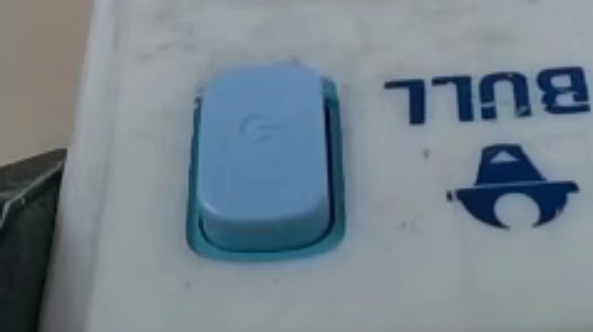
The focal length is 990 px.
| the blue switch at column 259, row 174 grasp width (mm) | 10 |
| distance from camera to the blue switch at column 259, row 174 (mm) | 76 |
